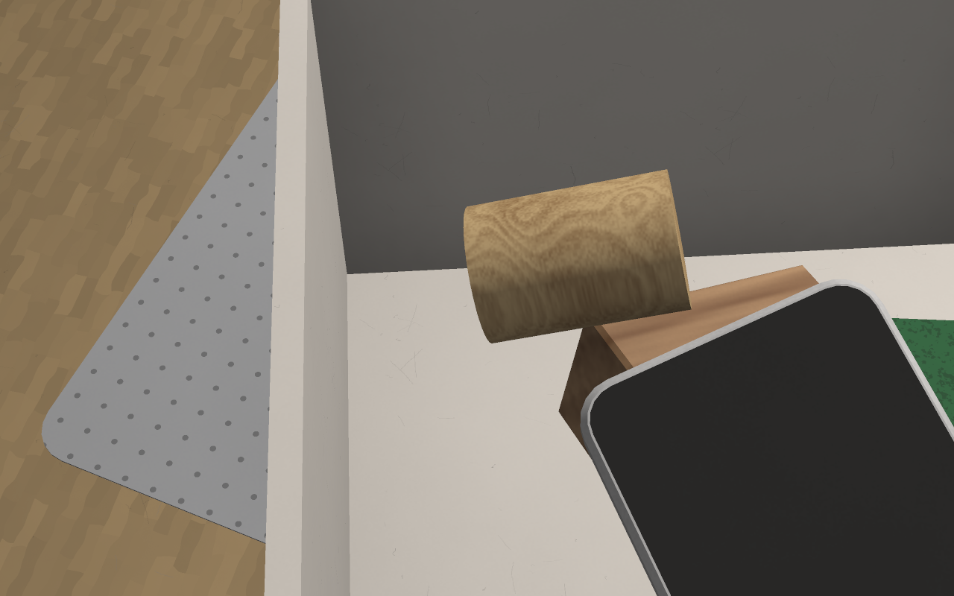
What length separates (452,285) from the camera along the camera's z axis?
1.419ft

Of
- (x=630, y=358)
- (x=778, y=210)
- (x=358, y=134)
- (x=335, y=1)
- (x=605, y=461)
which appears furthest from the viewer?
(x=778, y=210)

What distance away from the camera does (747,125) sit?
39.1cm

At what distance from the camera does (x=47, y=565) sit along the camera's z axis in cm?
103.9

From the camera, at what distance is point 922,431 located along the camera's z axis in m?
0.295

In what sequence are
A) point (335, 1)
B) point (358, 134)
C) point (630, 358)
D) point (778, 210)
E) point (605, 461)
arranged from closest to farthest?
point (605, 461), point (630, 358), point (335, 1), point (358, 134), point (778, 210)

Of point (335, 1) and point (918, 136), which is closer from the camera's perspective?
point (335, 1)

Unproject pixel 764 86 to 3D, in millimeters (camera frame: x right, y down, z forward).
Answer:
(75, -55, 379)

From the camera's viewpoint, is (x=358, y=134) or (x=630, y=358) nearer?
(x=630, y=358)

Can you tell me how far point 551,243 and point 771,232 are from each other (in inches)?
5.60

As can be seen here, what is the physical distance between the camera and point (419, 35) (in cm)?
35.6

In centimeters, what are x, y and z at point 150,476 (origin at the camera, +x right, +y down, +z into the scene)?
(-9.0, 4.9, 40.0)

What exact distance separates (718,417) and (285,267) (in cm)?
9.3

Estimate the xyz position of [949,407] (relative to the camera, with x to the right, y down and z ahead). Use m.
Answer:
(0.120, 0.028, 0.369)

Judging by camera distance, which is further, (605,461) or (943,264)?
(943,264)

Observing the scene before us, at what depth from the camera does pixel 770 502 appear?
293mm

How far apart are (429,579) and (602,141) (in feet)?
0.410

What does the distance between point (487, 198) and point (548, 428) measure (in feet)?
0.218

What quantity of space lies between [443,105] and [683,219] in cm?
8.7

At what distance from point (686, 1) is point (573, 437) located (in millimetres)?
124

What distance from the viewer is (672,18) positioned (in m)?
0.356

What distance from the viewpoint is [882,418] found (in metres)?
0.297

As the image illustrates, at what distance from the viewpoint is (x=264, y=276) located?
43.8 cm
